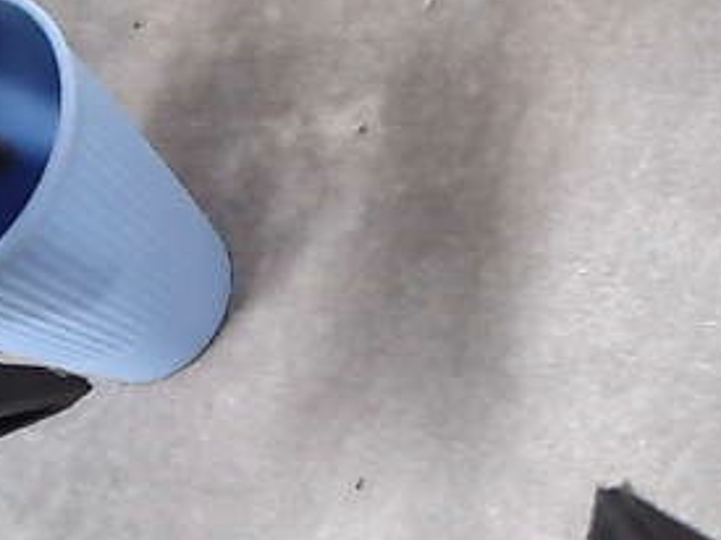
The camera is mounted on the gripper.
1. Which sits further from the lens, the cup located at column 106, row 281 or the point at column 318, row 378?
The point at column 318, row 378.
2. How far are the point at column 17, row 315 and the cup located at column 106, row 281 from each other (cm)?
Around 2.4 centimetres.
3. At what distance from the camera does the point at column 331, row 79 appear (cm)?
Around 35.6 centimetres.
4. What's the additional depth of the point at column 127, row 64 compared with the point at column 17, row 315 (cm)?
Around 12.9 centimetres.
